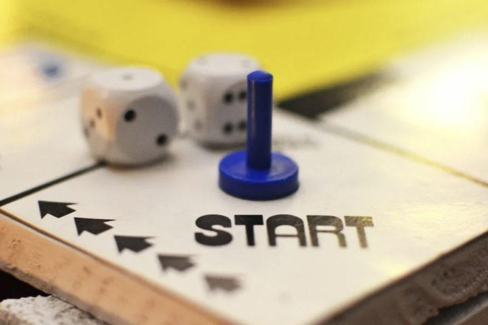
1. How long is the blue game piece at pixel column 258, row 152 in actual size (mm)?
24 millimetres.
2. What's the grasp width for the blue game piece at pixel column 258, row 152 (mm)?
14 millimetres.
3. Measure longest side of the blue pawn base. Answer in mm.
15 millimetres.
